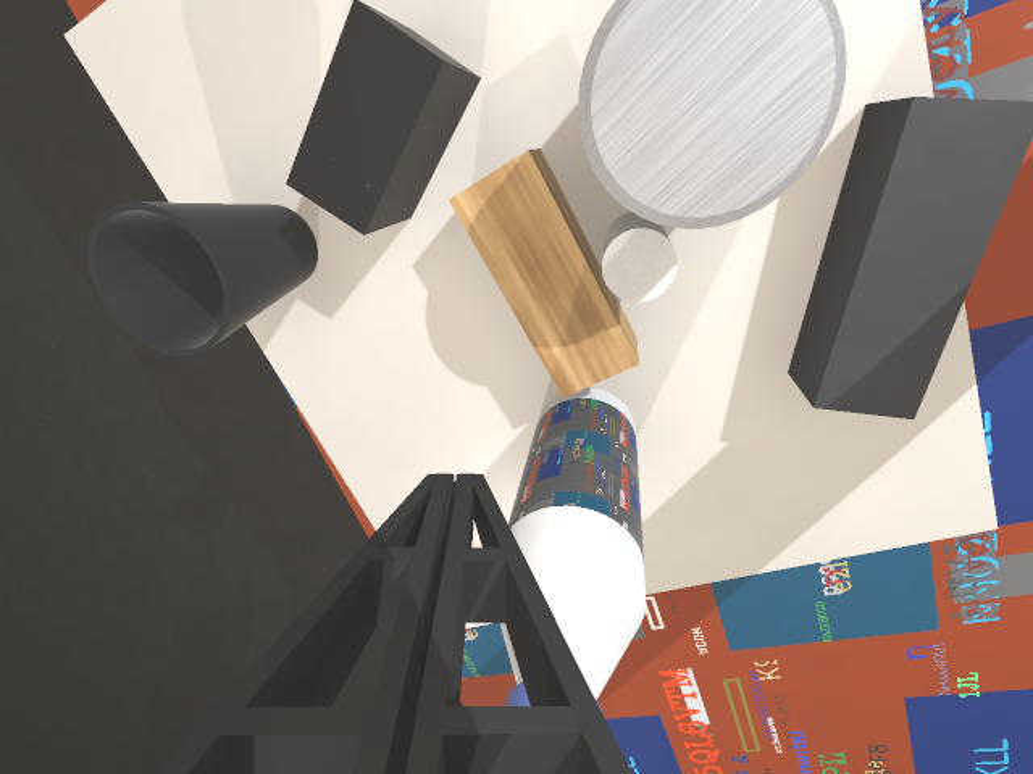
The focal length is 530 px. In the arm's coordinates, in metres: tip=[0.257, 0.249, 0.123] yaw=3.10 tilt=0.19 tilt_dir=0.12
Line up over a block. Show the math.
Block: pixel (547, 273)
Where the gripper would land: (547, 294)
Gap right in the image ≈ 0.000 m
Gap up in the image ≈ 0.010 m
Image right, in the arm's axes = (cos(yaw), sin(yaw)) = (cos(3.10), sin(3.10)) = (-0.999, 0.042)
Image up, in the arm's axes = (-sin(yaw), cos(yaw)) = (-0.042, -0.999)
Move = gap right × image right + gap up × image up = 0.000 × (-0.999, 0.042) + 0.010 × (-0.042, -0.999) = (0.000, -0.010) m
Target = tip + move = (0.257, 0.249) + (0.000, -0.010) = (0.257, 0.239) m
Distance to move = √(0.000² + (-0.010)²) = 0.010 m
Lined up before the move (within 0.02 m)? 0.010 < 0.02, so yes
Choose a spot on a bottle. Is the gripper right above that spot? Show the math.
Bottle: pixel (583, 531)
Where the gripper would land: (547, 294)
Gap right in the image ≈ 0.027 m
Gap up in the image ≈ -0.066 m
Image right, in the arm's axes = (cos(yaw), sin(yaw)) = (cos(3.10), sin(3.10)) = (-0.999, 0.042)
Image up, in the arm's axes = (-sin(yaw), cos(yaw)) = (-0.042, -0.999)
Move = gap right × image right + gap up × image up = 0.027 × (-0.999, 0.042) + (-0.066) × (-0.042, -0.999) = (-0.024, 0.067) m
Target = tip + move = (0.257, 0.249) + (-0.024, 0.067) = (0.233, 0.316) m
Distance to move = √((-0.024)² + 0.067²) = 0.071 m
Lined up (within 0.02 m)? 0.071 ≥ 0.02, so no
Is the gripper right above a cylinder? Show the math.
Cylinder: pixel (638, 258)
Where the gripper would land: (547, 294)
Gap right in the image ≈ 0.039 m
Gap up in the image ≈ 0.023 m
Image right, in the arm's axes = (cos(yaw), sin(yaw)) = (cos(3.10), sin(3.10)) = (-0.999, 0.042)
Image up, in the arm's axes = (-sin(yaw), cos(yaw)) = (-0.042, -0.999)
Move = gap right × image right + gap up × image up = 0.039 × (-0.999, 0.042) + 0.023 × (-0.042, -0.999) = (-0.040, -0.021) m
Target = tip + move = (0.257, 0.249) + (-0.040, -0.021) = (0.217, 0.228) m
Distance to move = √((-0.040)² + (-0.021)²) = 0.045 m
Lined up (within 0.02 m)? 0.045 ≥ 0.02, so no
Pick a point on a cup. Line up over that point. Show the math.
Cup: pixel (183, 279)
Where the gripper would land: (547, 294)
Gap right in the image ≈ -0.186 m
Gap up in the image ≈ -0.002 m
Image right, in the arm's axes = (cos(yaw), sin(yaw)) = (cos(3.10), sin(3.10)) = (-0.999, 0.042)
Image up, in the arm's axes = (-sin(yaw), cos(yaw)) = (-0.042, -0.999)
Move = gap right × image right + gap up × image up = -0.186 × (-0.999, 0.042) + (-0.002) × (-0.042, -0.999) = (0.186, -0.006) m
Target = tip + move = (0.257, 0.249) + (0.186, -0.006) = (0.443, 0.243) m
Distance to move = √(0.186² + (-0.006)²) = 0.186 m
Lined up before the move (within 0.02 m)? 0.186 ≥ 0.02, so no
